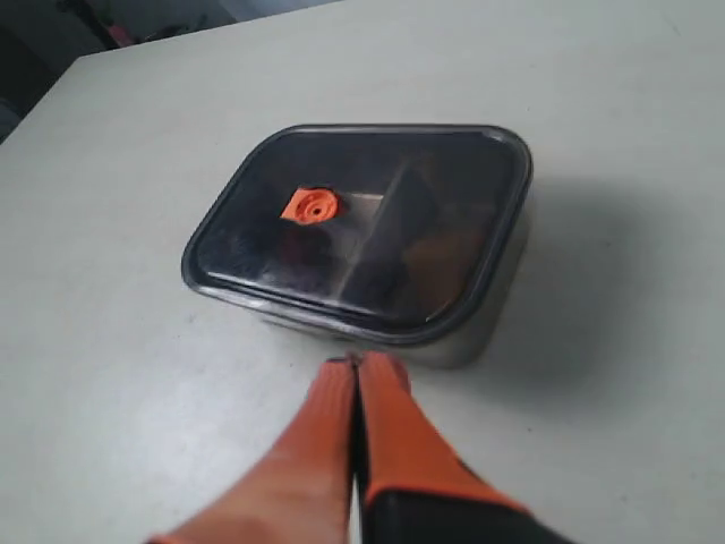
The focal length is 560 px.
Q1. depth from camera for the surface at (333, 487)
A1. 7.1 centimetres

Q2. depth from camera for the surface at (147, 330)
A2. 46.8 centimetres

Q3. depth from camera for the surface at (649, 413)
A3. 27.1 centimetres

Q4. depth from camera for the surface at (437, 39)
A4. 55.6 centimetres

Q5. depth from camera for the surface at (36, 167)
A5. 78.9 centimetres

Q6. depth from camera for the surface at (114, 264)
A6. 55.1 centimetres

